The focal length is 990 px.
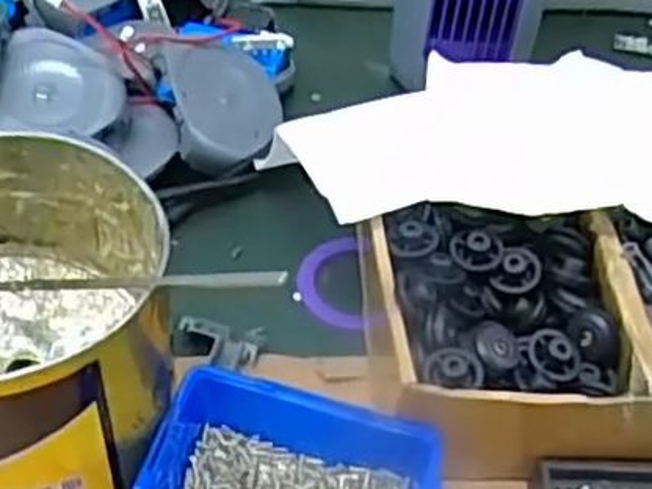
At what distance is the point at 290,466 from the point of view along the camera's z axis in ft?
1.377

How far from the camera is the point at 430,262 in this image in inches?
16.90

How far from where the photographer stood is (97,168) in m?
0.389

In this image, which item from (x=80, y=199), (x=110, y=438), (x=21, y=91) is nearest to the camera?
(x=110, y=438)

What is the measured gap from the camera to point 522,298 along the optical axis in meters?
0.437

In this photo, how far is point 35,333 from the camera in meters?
0.417

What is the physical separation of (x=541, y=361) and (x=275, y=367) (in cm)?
12.6

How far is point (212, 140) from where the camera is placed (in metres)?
0.530

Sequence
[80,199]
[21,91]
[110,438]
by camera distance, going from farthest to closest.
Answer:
[21,91]
[80,199]
[110,438]

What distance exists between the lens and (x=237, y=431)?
0.424 m

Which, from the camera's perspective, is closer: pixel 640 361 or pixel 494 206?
pixel 640 361

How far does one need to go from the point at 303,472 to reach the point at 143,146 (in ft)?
0.695

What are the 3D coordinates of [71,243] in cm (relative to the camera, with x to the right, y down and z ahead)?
(-10.9, 0.0, 42.4)

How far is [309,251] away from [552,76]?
0.154 metres

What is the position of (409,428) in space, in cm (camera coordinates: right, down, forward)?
(3.3, 7.3, 39.3)

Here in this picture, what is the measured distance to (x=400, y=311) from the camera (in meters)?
0.405

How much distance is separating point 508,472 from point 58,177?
0.228m

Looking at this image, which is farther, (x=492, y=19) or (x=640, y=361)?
(x=492, y=19)

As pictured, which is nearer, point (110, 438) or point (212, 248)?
point (110, 438)

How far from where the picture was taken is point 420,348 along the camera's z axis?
0.401 m

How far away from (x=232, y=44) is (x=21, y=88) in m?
0.118

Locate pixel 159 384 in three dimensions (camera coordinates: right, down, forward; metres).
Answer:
(-0.064, 0.054, 0.380)
